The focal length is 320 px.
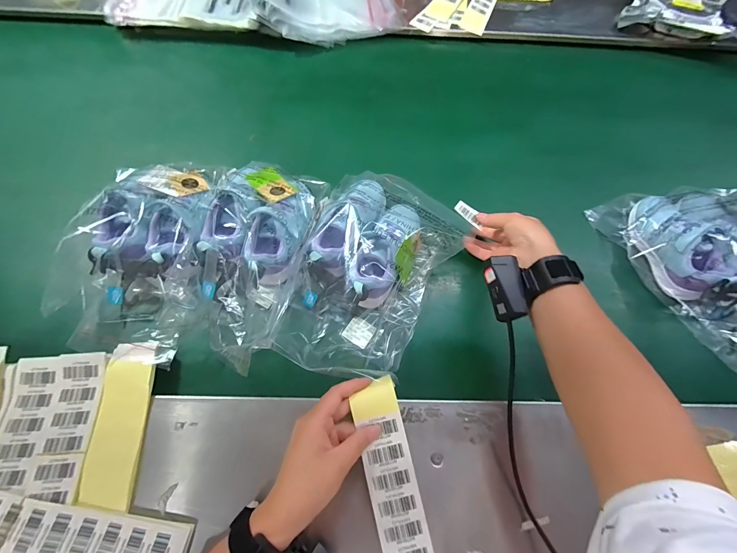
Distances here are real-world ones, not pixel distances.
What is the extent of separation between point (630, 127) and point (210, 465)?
1135mm

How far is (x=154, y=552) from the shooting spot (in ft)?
1.030

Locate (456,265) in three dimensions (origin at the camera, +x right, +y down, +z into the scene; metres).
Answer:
(0.136, -0.017, 0.496)

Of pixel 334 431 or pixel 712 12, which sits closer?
pixel 334 431

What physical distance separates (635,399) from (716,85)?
0.990 metres

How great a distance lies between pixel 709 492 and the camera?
8.05 inches

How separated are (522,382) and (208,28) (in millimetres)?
885

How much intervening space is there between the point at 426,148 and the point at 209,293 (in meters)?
0.449

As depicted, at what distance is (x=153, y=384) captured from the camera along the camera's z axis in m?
0.390

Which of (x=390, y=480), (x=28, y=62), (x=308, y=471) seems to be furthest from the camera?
(x=28, y=62)

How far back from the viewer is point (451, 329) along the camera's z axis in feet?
1.548

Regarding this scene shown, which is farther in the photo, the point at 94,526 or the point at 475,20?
the point at 475,20

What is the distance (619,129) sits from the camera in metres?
0.735

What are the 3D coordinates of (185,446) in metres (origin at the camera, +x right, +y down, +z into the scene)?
(-0.326, 0.304, 0.572)

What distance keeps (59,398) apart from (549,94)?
100.9 cm

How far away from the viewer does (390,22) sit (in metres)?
0.700

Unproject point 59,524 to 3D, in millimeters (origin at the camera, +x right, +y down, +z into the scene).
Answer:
(-309, 248, 321)

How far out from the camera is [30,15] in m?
0.704

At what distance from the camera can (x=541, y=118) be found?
68.7 cm

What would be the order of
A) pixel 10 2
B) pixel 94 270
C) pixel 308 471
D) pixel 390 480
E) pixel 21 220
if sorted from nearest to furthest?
pixel 308 471 → pixel 390 480 → pixel 94 270 → pixel 21 220 → pixel 10 2

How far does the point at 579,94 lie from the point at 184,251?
0.892 meters

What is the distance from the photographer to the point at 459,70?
68.8 cm
